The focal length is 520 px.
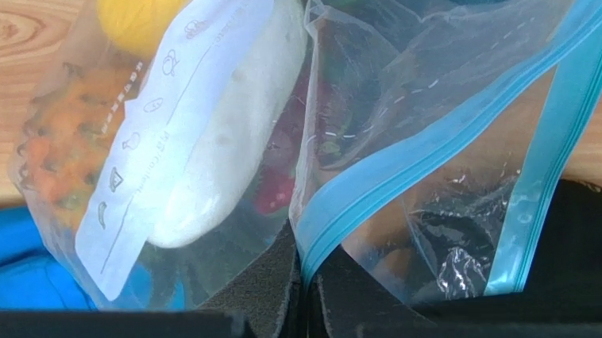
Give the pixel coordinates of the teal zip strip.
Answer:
(463, 132)

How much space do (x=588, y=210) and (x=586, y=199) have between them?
1.3 cm

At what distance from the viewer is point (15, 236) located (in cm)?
32.9

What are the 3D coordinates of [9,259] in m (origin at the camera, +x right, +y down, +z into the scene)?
(-0.187, 0.058, 0.333)

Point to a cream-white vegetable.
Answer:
[233,113]

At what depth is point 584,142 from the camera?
36.4 centimetres

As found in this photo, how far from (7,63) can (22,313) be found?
336mm

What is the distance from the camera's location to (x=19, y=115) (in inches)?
12.86

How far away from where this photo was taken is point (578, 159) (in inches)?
14.45

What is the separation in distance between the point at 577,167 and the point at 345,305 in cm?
34.7

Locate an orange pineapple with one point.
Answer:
(63, 147)

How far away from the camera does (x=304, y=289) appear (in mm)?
95

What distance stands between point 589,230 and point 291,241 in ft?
0.84

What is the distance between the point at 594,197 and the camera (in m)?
0.33

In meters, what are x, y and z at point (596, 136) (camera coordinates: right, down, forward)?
(0.212, -0.024, 0.364)

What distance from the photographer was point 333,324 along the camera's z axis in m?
0.07

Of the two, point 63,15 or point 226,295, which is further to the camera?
point 63,15

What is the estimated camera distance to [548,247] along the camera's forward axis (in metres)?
0.29
